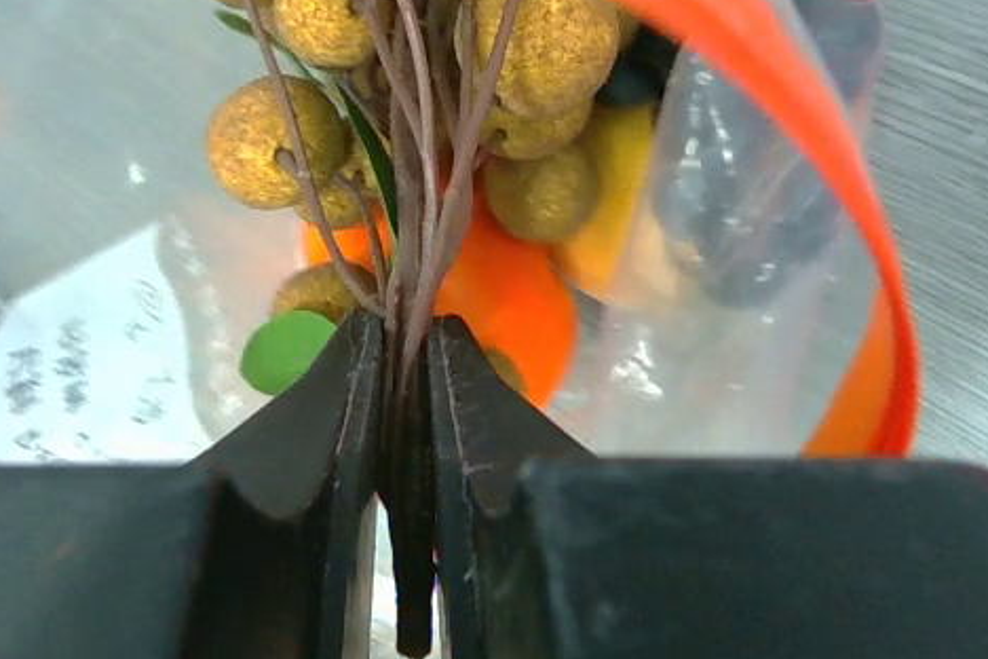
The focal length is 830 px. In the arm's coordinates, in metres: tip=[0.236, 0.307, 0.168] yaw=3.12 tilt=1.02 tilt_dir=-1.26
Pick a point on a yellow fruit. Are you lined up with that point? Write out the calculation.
Yellow fruit: at (248, 136)
Where the gripper would land if it went straight down: (622, 306)
Offset right in the image ~ -0.026 m
Offset up in the image ~ 0.035 m
Image right, in the arm's axes = (cos(yaw), sin(yaw)) = (cos(3.12), sin(3.12)) = (-1.000, 0.022)
Image up, in the arm's axes = (-sin(yaw), cos(yaw)) = (-0.022, -1.000)
Move = offset right * image right + offset up * image up = -0.026 * (-1.000, 0.022) + 0.035 * (-0.022, -1.000) = (0.025, -0.036) m
Goal = tip + move = (0.236, 0.307) + (0.025, -0.036) = (0.261, 0.271) m
Distance to move = sqrt(0.025**2 + (-0.036)**2) = 0.044 m
Lined up (within 0.02 m)? 0.044 >= 0.02, so no
